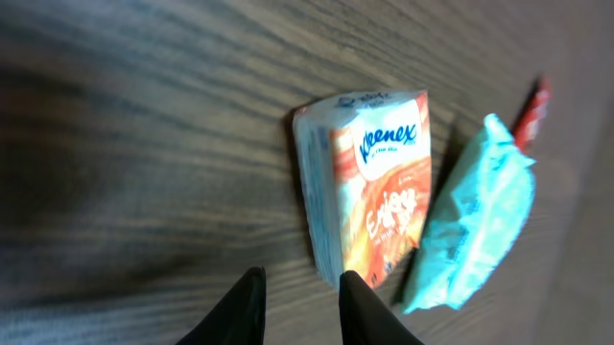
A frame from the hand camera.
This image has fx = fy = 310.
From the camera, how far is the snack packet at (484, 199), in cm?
That's 18.4 cm.
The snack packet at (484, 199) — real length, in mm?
114 mm or so.
